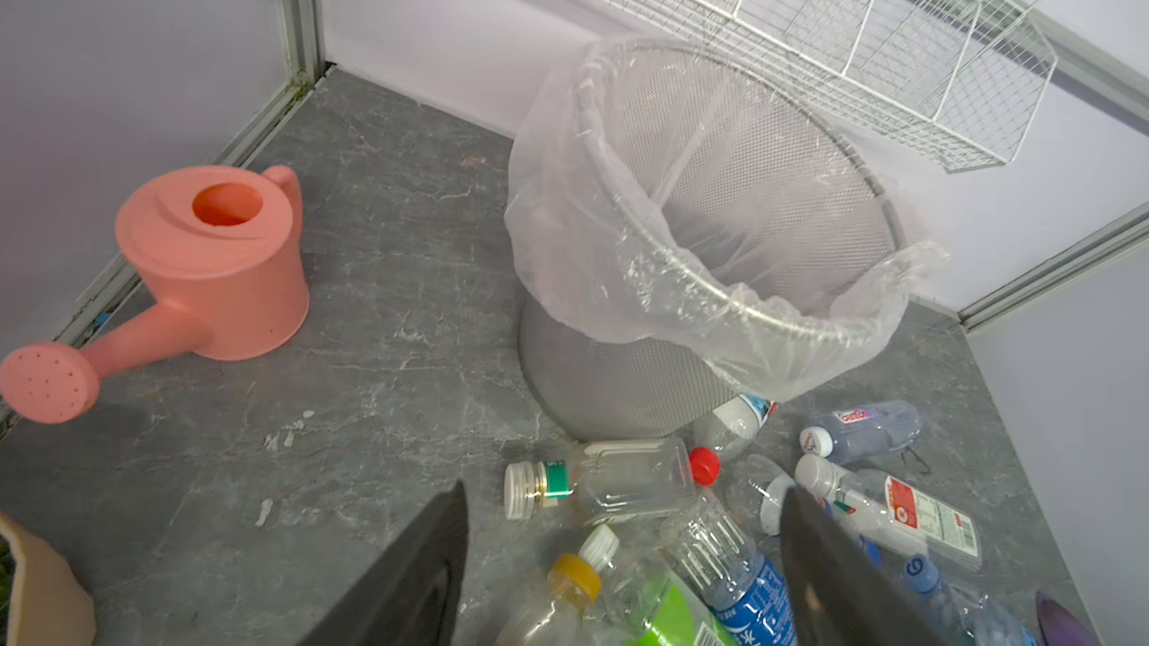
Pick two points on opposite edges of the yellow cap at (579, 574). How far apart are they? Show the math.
Real size ≈ 3.9 cm
Opposite edges: (558, 558), (599, 590)
Size in the image = sqrt((599 - 558)^2 + (590 - 558)^2) = 52 px
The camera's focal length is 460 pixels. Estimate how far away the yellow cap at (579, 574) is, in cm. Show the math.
Distance = focal length * real size / size in the image = 460 * 3.9 / 52 = 34.5 cm
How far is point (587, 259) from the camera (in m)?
0.266
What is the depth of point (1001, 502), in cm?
63.9
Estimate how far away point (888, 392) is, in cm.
67.5
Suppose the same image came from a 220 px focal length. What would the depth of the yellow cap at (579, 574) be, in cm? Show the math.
Distance = focal length * real size / size in the image = 220 * 3.9 / 52 = 16.5 cm
